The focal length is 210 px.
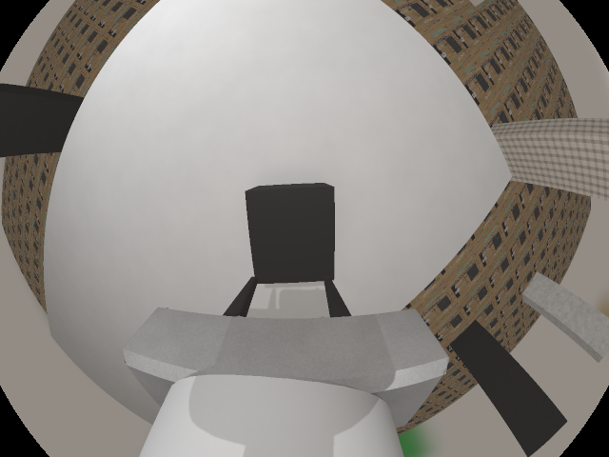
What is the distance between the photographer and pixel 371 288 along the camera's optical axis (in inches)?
12.59

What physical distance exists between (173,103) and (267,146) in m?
0.16

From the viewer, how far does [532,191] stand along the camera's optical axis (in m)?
1.27

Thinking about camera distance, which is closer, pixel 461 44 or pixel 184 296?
pixel 184 296

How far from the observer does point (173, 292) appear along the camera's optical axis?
1.015 ft

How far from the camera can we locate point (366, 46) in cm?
22.1

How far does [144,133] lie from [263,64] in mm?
205

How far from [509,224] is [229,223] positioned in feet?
7.54

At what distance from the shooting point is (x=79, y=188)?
0.25 meters

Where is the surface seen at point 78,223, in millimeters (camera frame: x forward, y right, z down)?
(265, -475, -11)

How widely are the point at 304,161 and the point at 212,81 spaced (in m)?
0.18

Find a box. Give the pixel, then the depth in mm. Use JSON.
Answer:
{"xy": [291, 231], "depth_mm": 211}

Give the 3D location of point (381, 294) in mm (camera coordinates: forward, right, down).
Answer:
(324, 126, 109)

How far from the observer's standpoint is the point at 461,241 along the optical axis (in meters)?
0.31

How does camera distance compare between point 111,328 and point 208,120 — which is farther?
point 111,328

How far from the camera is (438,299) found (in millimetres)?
1486

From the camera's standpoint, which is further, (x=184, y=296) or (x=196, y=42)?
(x=184, y=296)

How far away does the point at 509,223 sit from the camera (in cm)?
134.4
